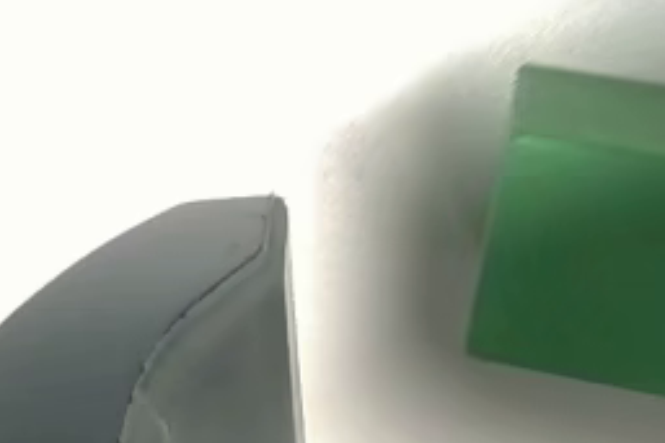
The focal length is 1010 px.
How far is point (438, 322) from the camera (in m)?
0.21
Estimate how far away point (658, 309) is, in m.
0.16
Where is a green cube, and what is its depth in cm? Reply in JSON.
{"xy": [640, 190], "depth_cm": 14.8}
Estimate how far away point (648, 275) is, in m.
0.15
